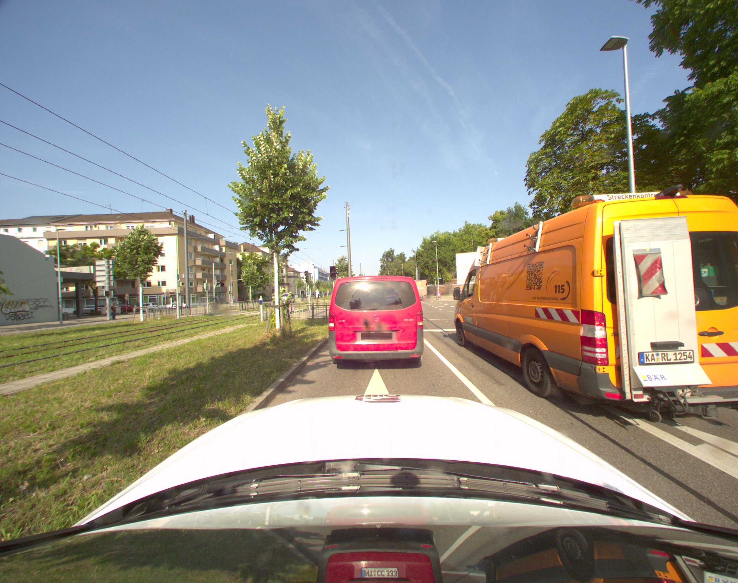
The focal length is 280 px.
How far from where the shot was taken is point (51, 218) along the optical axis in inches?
2248

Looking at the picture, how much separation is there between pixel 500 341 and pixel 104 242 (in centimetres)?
7338

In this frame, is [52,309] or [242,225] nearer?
[242,225]

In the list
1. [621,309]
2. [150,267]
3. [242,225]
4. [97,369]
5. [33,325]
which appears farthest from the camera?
[33,325]

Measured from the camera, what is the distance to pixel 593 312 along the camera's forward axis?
2.92m

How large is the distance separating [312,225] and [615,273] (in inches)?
298

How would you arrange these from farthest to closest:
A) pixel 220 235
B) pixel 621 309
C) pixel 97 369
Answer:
pixel 220 235, pixel 97 369, pixel 621 309

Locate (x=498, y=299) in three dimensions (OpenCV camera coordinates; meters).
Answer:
(2.34, 0.17, 5.21)

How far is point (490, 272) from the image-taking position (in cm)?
566

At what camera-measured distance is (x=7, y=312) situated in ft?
83.5

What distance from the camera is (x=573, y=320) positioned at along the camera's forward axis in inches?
129

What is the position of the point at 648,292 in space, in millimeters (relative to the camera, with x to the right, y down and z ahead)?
(2820, 27, 2839)

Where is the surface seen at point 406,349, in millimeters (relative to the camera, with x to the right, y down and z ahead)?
(587, 1091, 5091)

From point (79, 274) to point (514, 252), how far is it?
1824 inches

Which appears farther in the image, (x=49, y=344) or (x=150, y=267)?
(x=150, y=267)

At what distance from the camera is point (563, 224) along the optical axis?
11.7 feet

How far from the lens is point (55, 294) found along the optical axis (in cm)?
2937

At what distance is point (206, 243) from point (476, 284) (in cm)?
6895

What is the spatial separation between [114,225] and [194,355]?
67024 mm

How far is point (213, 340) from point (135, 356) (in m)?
2.30

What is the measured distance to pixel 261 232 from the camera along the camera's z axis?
8408 millimetres

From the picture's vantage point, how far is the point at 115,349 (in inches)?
335
